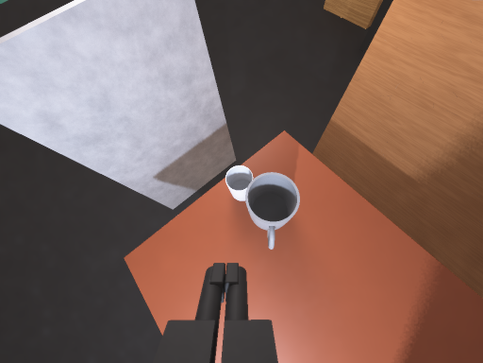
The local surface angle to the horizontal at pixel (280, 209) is 1 deg.
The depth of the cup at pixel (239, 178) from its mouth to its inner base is 7.2 centimetres.
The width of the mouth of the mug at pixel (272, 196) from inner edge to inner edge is 8.6 centimetres.
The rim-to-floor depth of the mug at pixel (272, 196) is 10.9 centimetres.
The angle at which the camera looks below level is 68 deg.
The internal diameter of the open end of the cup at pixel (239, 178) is 5.4 centimetres.
